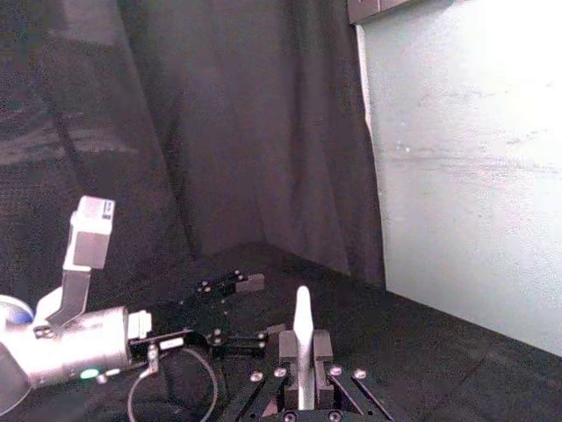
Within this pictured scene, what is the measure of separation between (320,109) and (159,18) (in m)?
0.391

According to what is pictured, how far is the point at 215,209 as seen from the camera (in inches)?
32.41

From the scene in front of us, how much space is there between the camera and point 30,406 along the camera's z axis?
0.439 m

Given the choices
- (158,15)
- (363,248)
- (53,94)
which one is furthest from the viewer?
(363,248)

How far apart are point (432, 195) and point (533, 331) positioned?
339 mm

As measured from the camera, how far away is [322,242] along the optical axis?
3.039 ft

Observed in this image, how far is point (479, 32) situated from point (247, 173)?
0.541 m

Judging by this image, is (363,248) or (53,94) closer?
(53,94)

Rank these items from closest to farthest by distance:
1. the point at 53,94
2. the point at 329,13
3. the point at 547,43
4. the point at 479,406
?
the point at 479,406
the point at 547,43
the point at 53,94
the point at 329,13

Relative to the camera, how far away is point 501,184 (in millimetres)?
662

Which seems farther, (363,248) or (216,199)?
(363,248)

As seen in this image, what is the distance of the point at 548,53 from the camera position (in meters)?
0.553

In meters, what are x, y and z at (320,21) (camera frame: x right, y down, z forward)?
(0.091, -0.428, 0.774)

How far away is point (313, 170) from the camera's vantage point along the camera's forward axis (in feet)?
2.849

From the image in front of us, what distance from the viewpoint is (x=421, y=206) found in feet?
2.677

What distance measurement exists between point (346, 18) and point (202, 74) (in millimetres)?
352

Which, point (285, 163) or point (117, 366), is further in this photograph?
point (285, 163)

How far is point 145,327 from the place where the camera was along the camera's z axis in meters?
0.340

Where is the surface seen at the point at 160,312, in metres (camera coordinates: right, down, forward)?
(-0.125, 0.105, 0.359)

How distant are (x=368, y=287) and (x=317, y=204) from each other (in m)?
0.346

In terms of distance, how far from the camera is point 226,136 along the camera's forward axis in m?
0.787

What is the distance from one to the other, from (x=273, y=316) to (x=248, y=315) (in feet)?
0.145

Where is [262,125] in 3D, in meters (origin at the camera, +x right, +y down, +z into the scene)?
(-0.043, -0.201, 0.805)
